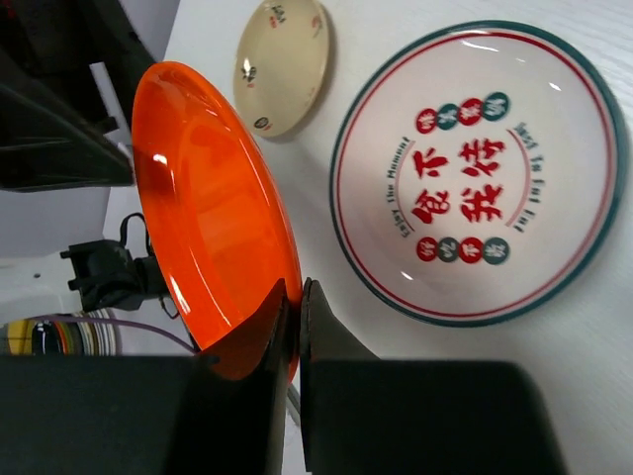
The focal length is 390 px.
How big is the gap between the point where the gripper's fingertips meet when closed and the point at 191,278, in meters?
0.10

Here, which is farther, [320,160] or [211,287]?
[320,160]

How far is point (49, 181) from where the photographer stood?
209 millimetres

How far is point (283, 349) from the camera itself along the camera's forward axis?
0.264 feet

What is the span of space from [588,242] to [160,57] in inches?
26.86

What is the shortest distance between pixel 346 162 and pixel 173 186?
153 mm

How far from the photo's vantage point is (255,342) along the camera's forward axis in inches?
3.31

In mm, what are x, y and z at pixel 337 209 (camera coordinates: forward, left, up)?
(326, -18, 29)

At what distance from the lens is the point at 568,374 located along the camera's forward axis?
0.810 ft

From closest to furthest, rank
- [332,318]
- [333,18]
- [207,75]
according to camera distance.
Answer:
[332,318], [333,18], [207,75]

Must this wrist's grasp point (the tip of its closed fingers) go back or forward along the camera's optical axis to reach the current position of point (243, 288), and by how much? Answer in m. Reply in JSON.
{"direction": "forward", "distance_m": 0.050}

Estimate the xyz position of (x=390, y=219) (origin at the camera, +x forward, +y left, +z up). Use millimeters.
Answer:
(308, -58, 19)

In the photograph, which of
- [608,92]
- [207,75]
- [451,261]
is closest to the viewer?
[608,92]

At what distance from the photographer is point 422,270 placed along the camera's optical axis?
0.29 metres

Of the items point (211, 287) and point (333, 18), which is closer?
point (211, 287)

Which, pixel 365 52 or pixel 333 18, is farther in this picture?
pixel 333 18

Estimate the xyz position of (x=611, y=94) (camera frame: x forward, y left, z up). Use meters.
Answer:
(0.196, -0.151, 0.076)

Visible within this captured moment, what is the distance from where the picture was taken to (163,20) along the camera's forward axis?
2.017 ft

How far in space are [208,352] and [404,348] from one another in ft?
0.91

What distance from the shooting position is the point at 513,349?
0.27 m

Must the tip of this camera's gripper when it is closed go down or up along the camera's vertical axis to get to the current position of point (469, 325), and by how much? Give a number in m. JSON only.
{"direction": "down", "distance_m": 0.036}

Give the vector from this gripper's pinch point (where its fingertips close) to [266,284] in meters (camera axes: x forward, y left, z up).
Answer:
(0.031, 0.017, -0.003)

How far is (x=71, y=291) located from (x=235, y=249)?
1.199 ft

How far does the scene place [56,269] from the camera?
1.511 ft

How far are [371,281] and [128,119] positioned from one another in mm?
210

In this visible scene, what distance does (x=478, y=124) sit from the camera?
0.26 meters

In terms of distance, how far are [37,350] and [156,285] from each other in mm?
458
